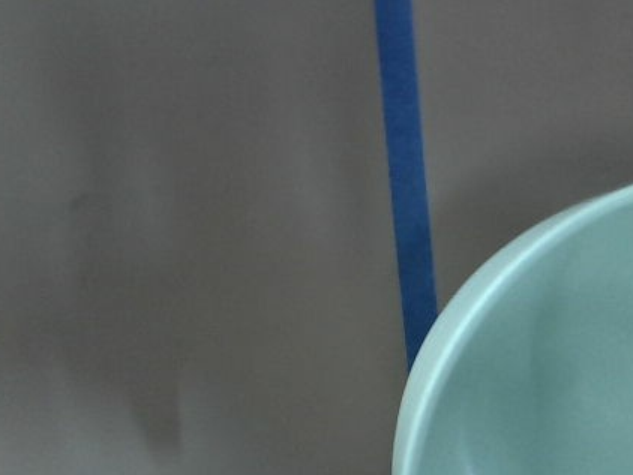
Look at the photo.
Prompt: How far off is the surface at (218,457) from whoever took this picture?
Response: About 18.4 centimeters from the camera.

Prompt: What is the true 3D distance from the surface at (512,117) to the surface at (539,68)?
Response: My estimate is 1.5 centimeters.

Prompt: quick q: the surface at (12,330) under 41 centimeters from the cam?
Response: yes

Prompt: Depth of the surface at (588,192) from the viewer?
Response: The surface at (588,192) sits about 19.3 centimeters away.

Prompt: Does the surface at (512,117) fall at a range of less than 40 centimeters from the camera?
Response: yes

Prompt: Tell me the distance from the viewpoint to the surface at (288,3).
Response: About 17.6 centimeters.

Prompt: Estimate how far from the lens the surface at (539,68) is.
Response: The depth is 18.7 centimeters.

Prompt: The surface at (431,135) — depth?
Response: Close to 18.4 centimeters.

